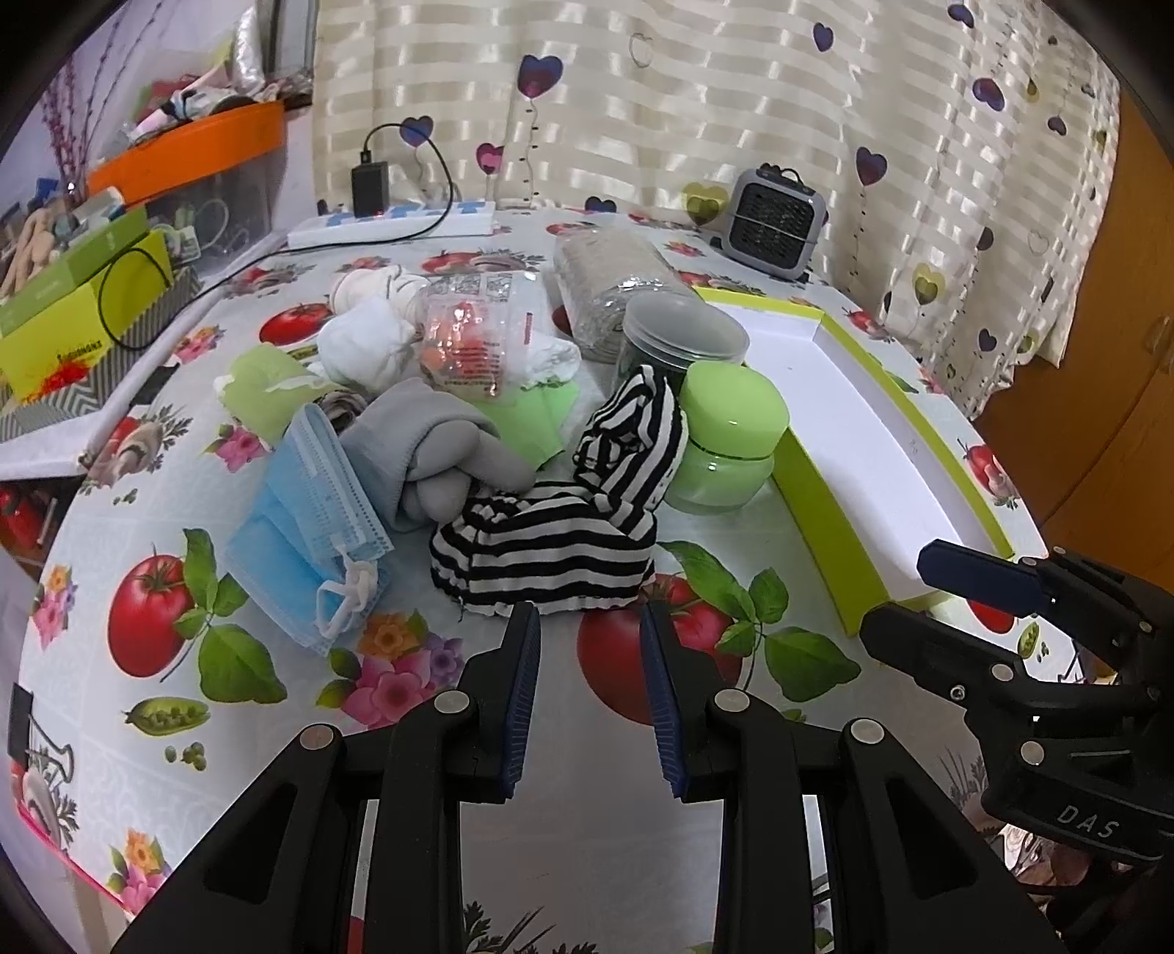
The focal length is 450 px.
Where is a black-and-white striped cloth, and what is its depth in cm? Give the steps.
Position in the image: (557, 530)
Opposite edges: (469, 610), (685, 448)
Size in pixels = √((685 − 469)² + (610 − 448)²) = 270 px
Physical size ≈ 10.8 cm
Depth = focal length × physical size ÷ size in pixels = 450 × 10.8 ÷ 270 = 18.0 cm
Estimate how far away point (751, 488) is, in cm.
20.4
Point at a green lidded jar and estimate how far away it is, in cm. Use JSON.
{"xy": [725, 448], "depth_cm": 18.4}
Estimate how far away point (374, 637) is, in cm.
15.7
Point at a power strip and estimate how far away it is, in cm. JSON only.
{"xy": [396, 216], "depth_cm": 41.4}
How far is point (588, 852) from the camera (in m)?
0.117
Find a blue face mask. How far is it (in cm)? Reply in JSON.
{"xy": [310, 508], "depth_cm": 13.6}
